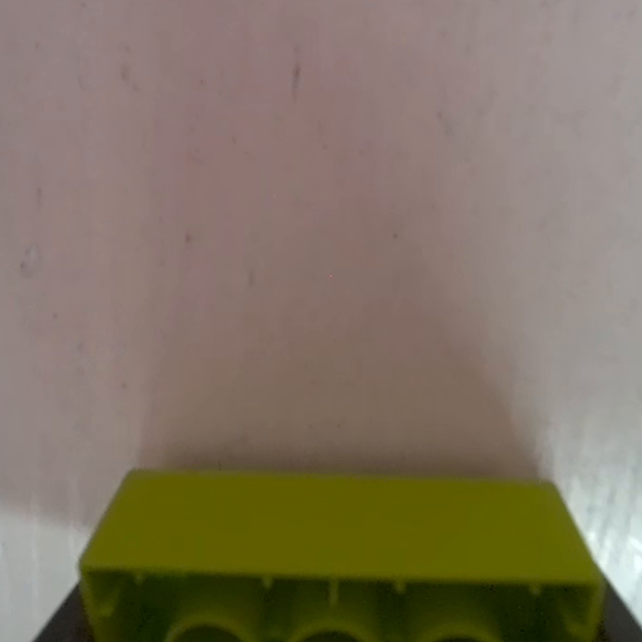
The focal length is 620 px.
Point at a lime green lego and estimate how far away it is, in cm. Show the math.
Location: (343, 627)
Edges: (87, 609), (593, 641)
Apparent size = √((593 - 87)² + (641 - 609)²) = 507 px
Real size ≈ 6.4 cm
Depth = focal length × real size / apparent size = 620 × 6.4 / 507 = 7.8 cm
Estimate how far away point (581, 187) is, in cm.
8.6
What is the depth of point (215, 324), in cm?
9.6
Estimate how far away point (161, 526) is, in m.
0.09
